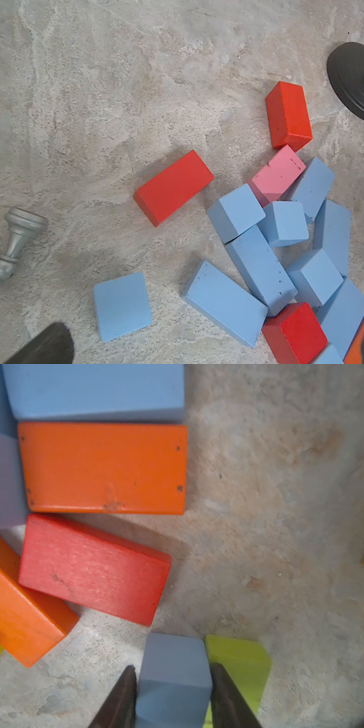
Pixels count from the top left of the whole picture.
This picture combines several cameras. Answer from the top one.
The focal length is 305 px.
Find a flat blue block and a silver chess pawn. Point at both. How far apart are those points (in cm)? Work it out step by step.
Flat blue block: at (124, 304), depth ≈ 17.6 cm
Silver chess pawn: at (16, 246), depth ≈ 18.4 cm
Difference in the image plane ≈ 7.3 cm
Depth difference = 18.4 − 17.6 = 0.8 cm
Distance = √(difference in the image plane² + depth difference²) = √(7.3² + 0.8²) = 7.3 cm
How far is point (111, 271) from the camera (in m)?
0.206
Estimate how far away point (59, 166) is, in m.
0.220
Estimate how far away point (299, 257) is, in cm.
25.5
